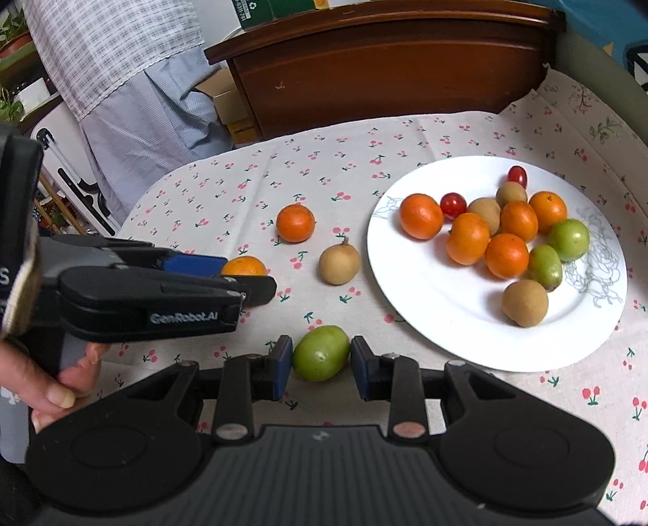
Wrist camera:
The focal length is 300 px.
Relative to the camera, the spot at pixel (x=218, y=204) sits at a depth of 327 mm.
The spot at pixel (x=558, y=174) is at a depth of 224 mm.
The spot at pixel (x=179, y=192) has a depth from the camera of 379 mm.
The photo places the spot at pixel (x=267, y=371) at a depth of 100 mm.
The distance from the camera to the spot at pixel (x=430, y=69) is 307 mm.
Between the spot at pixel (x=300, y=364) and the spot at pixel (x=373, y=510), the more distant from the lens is the spot at pixel (x=300, y=364).
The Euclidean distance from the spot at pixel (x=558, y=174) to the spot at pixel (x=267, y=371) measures 319 mm.
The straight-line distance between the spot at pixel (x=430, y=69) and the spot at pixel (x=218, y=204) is 318 mm.
